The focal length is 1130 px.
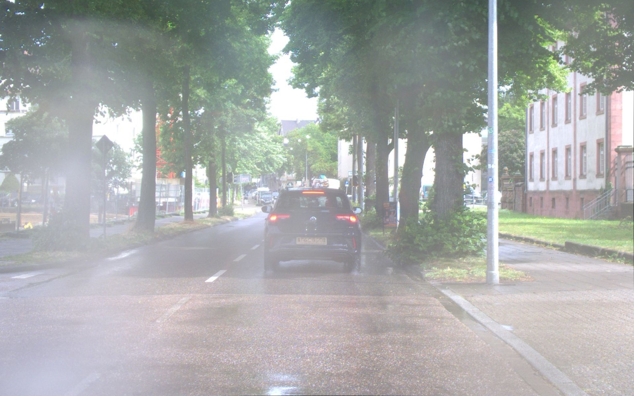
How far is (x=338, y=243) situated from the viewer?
19.5m

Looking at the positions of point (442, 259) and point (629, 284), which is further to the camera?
point (442, 259)

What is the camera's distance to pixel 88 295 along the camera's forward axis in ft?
50.6

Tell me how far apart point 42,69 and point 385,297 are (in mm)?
10672

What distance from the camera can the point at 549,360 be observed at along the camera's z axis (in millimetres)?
9623

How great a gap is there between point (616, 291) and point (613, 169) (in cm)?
4488

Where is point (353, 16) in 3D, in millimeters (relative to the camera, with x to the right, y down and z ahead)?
(1169, -5387, 34570)

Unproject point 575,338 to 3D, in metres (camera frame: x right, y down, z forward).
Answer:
(2.52, 1.38, 10.95)

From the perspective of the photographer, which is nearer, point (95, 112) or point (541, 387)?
point (541, 387)

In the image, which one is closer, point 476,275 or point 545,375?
point 545,375

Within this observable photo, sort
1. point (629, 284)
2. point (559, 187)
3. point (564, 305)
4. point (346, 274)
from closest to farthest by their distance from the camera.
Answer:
point (564, 305) < point (629, 284) < point (346, 274) < point (559, 187)

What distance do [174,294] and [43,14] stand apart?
1390 centimetres

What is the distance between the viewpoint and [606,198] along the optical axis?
6008cm

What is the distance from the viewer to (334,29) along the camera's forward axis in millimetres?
43212

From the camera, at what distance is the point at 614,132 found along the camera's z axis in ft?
192

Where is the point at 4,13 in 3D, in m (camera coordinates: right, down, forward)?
(-7.58, -4.40, 27.67)

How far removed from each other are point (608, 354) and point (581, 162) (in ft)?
190

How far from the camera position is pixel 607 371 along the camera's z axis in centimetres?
907

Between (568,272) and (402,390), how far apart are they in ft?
38.3

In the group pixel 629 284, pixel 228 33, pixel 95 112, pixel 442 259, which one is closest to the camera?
pixel 629 284

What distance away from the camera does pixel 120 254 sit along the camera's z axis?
2703 centimetres

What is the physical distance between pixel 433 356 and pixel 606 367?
4.72 feet

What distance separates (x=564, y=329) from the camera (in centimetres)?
1165
